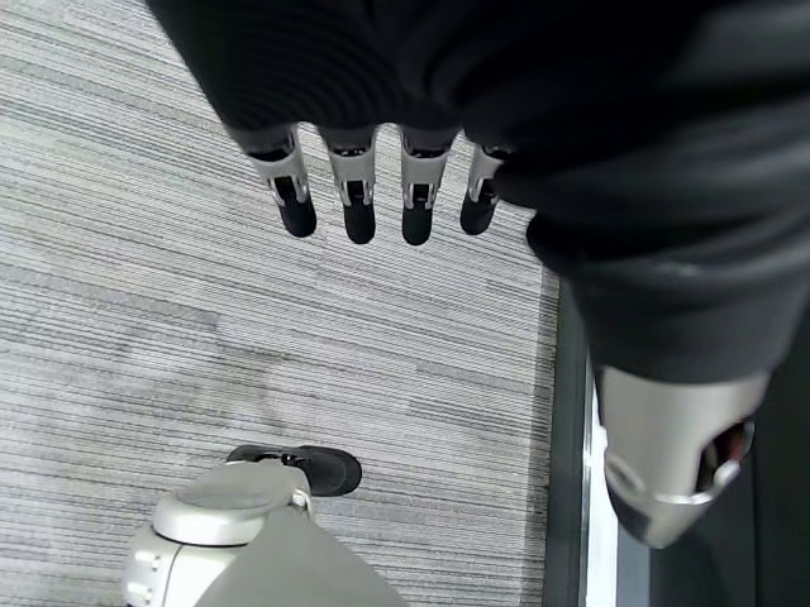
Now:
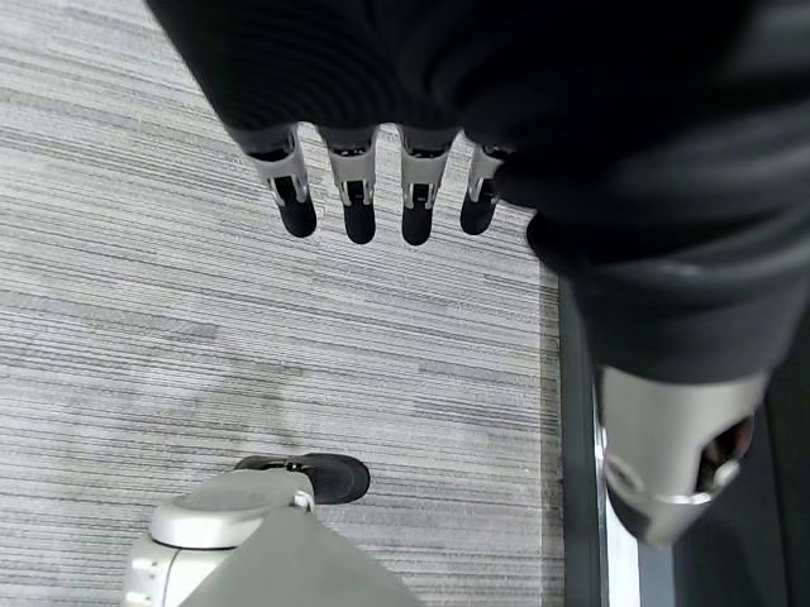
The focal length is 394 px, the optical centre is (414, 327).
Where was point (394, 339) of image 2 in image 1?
[394, 338]
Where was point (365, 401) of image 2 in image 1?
[361, 397]
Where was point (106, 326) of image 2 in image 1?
[109, 307]
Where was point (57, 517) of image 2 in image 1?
[50, 494]
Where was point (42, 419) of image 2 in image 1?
[40, 396]
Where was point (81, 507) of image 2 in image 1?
[75, 485]
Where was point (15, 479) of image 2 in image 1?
[10, 455]
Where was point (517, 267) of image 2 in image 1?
[519, 274]
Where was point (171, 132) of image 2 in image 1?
[184, 115]
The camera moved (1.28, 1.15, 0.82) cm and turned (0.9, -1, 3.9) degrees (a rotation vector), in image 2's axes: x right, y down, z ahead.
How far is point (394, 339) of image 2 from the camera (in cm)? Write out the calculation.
Match in image 1: (394, 338)
Lens distortion: small
Corrected for the turn = (394, 338) rotated by (-0.9, 1, -3.9) degrees = (402, 345)
Shift in x = 402 - 394 = 8 px, too small to triangulate
Depth: about 68.5 cm
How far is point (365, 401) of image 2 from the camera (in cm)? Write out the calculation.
Match in image 1: (361, 397)
Lens distortion: small
Corrected for the turn = (361, 397) rotated by (-0.9, 1, -3.9) degrees = (373, 406)
Shift in x = 373 - 365 = 8 px, too small to triangulate
Depth: about 64.5 cm
